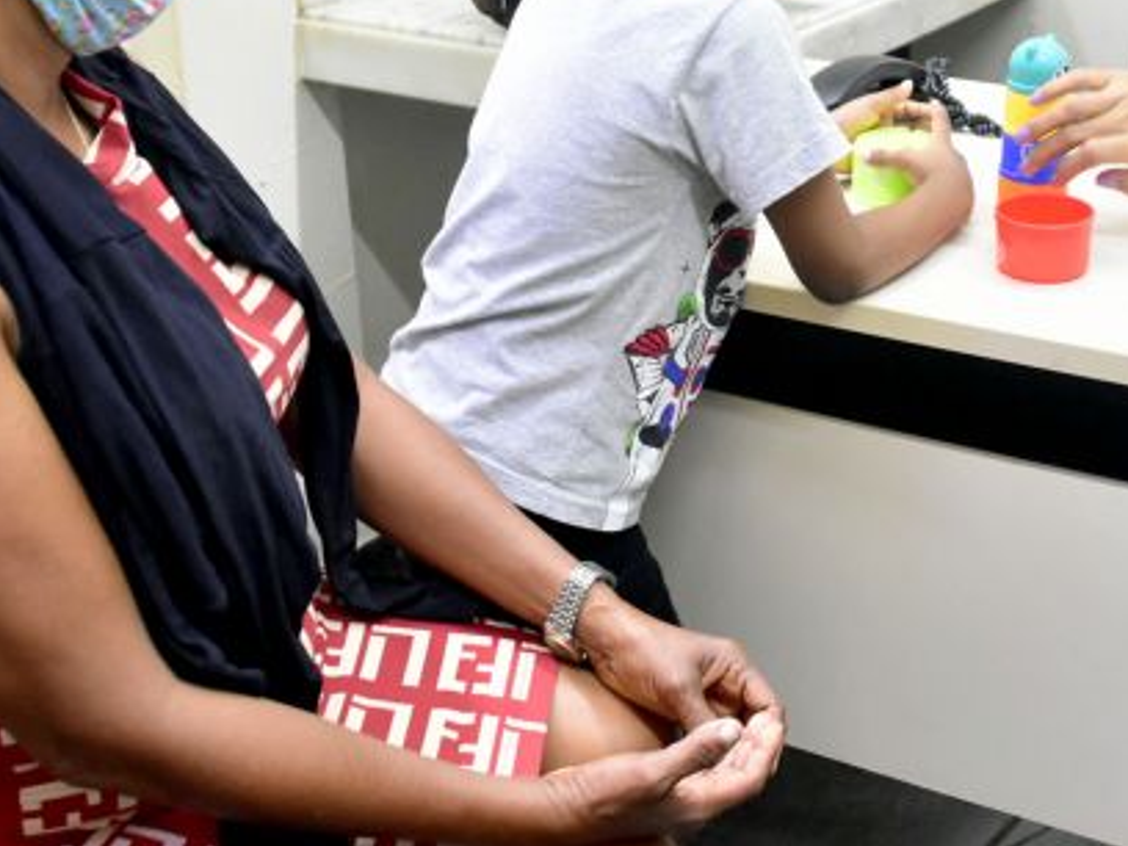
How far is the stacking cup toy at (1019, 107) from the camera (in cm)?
151.4
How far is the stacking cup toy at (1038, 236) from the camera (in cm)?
136.7
